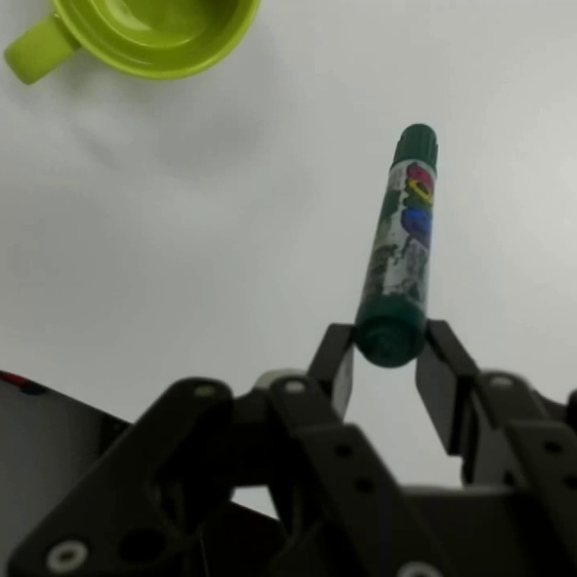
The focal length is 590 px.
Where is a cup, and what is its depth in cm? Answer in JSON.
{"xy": [160, 38], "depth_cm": 30.5}
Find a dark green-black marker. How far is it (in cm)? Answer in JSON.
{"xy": [392, 309], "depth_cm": 15.4}
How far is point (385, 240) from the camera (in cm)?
18.2
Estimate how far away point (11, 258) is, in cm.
36.3
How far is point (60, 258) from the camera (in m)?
0.369
